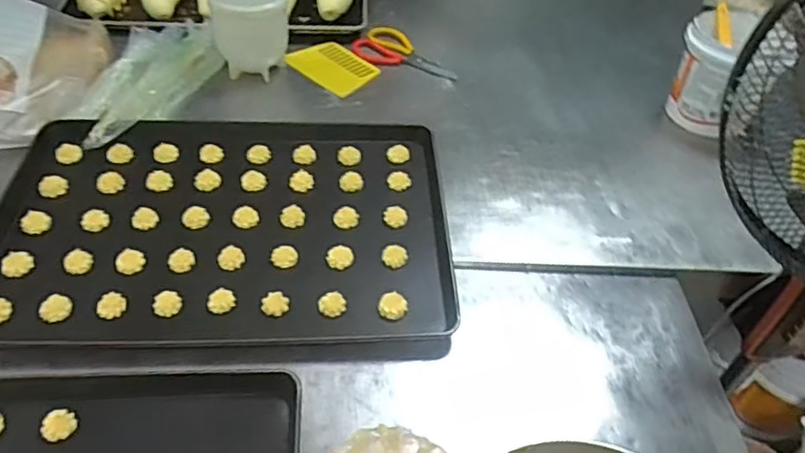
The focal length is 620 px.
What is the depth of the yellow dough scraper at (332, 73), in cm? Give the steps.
Opposite edges: (284, 58), (380, 72)
Real span across the view ≈ 18.4 cm
Apparent span = √((380 − 284)² + (72 − 58)²) = 97 px
Depth = focal length × real span ÷ apparent span = 620 × 18.4 ÷ 97 = 117.6 cm
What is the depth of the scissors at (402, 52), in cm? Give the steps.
Opposite edges: (353, 52), (455, 73)
Real span across the view ≈ 20.3 cm
Apparent span = √((455 − 353)² + (73 − 52)²) = 104 px
Depth = focal length × real span ÷ apparent span = 620 × 20.3 ÷ 104 = 121.0 cm
